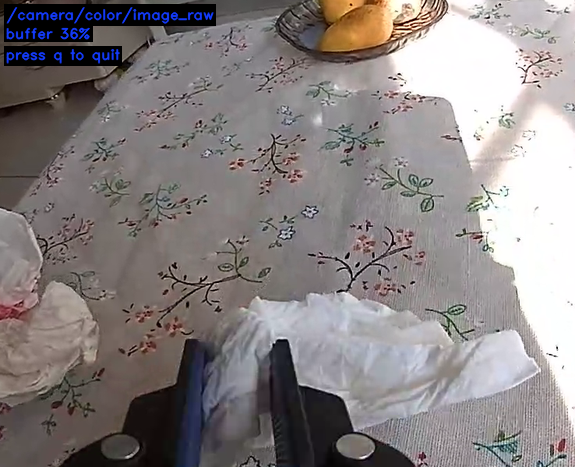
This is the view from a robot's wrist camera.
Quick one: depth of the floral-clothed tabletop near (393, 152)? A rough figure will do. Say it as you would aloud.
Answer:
Twenty-seven centimetres.
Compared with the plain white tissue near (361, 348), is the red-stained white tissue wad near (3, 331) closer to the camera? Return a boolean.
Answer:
False
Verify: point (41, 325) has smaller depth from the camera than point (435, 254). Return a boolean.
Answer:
True
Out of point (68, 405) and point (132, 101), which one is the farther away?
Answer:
Point (132, 101).
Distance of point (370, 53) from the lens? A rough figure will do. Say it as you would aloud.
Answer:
Thirty-five centimetres.
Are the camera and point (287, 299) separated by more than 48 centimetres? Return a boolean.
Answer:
False
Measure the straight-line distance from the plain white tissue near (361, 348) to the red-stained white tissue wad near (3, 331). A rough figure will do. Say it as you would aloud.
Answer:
Thirteen centimetres.
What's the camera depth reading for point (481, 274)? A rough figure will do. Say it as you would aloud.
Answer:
Twenty centimetres.
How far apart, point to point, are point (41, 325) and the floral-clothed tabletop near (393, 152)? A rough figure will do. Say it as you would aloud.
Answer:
Twenty centimetres.
